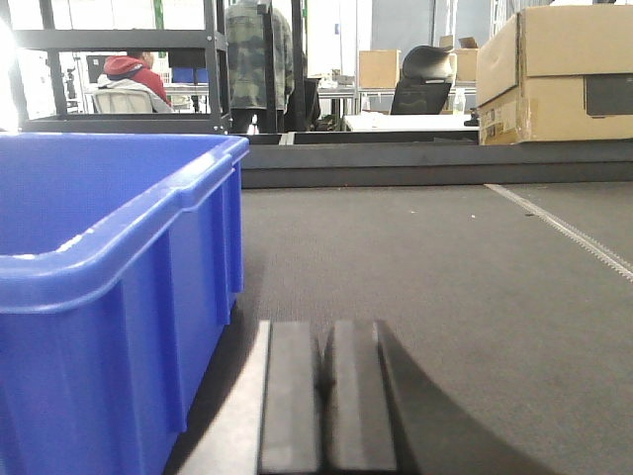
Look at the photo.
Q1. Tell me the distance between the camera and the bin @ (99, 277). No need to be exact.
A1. Roughly 183 mm

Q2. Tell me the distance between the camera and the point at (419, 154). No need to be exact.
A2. Roughly 1022 mm

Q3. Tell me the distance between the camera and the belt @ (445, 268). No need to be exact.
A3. Roughly 604 mm

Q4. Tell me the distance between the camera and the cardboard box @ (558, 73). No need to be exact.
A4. Roughly 987 mm

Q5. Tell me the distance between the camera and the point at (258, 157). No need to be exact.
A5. Roughly 1002 mm

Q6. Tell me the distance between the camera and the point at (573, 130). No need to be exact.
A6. Roughly 1021 mm

